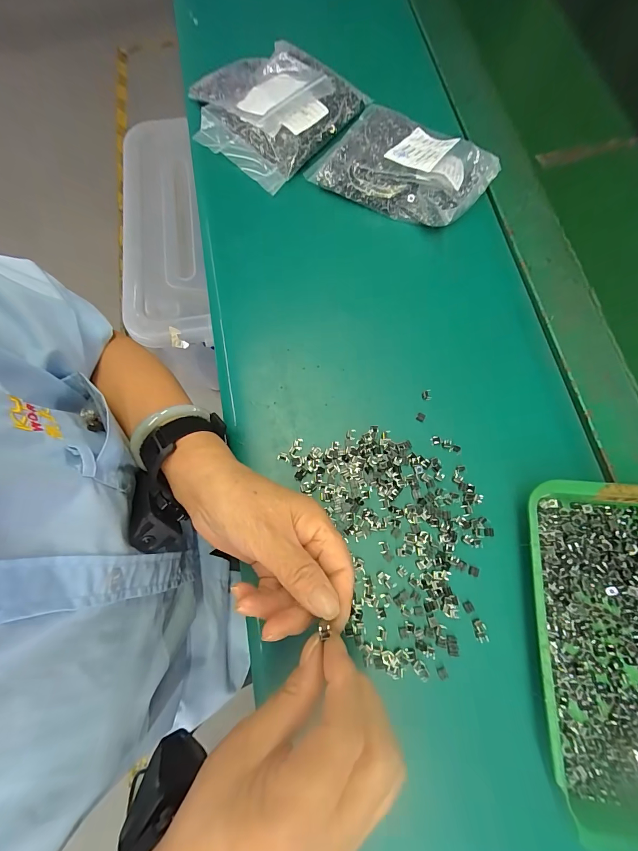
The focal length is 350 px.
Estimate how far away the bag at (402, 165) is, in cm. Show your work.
Edge pixels: (305, 176), (499, 163)
Physical size ~ 19.8 cm
Apparent size = sqrt((499 - 305)**2 + (176 - 163)**2) = 194 px
Depth = focal length * physical size / apparent size = 350 * 19.8 / 194 = 35.7 cm
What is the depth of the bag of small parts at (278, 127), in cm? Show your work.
Edge pixels: (217, 70), (323, 149)
Physical size ~ 14.4 cm
Apparent size = sqrt((323 - 217)**2 + (149 - 70)**2) = 132 px
Depth = focal length * physical size / apparent size = 350 * 14.4 / 132 = 38.2 cm
